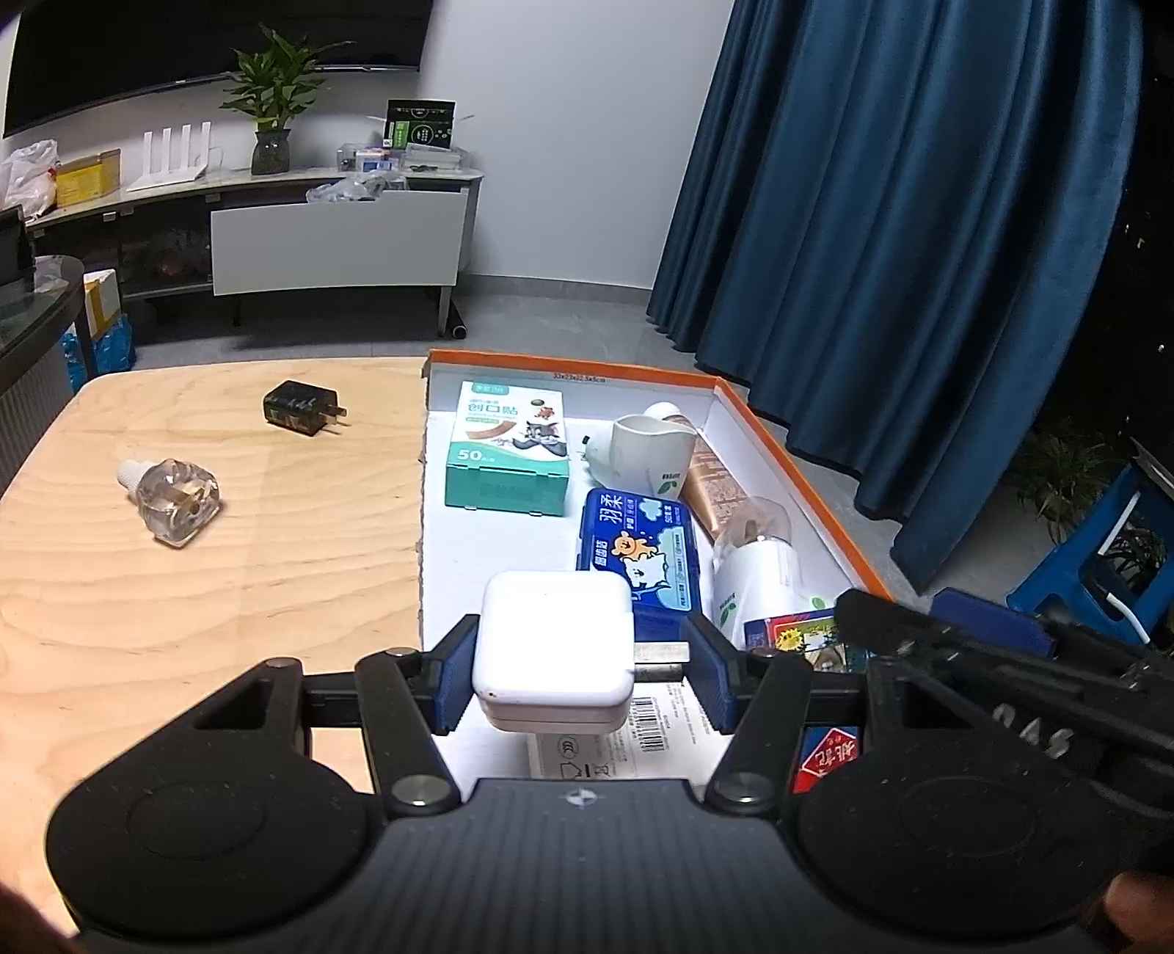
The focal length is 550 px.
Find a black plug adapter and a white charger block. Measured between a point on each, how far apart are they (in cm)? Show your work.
Black plug adapter: pixel (301, 408), depth ≈ 33.8 cm
White charger block: pixel (552, 646), depth ≈ 12.8 cm
Gap in the image plane ≈ 21.3 cm
Depth gap = 33.8 - 12.8 = 21.0 cm
Total distance = √(gap in the image plane² + depth gap²) = √(21.3² + 21.0²) = 29.9 cm
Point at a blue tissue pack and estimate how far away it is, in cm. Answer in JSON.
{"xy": [643, 551], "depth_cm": 27.1}
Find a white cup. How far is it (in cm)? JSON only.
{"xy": [646, 456], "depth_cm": 30.7}
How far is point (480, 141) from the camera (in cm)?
139.3
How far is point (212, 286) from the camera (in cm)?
107.0
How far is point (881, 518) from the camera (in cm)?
117.0
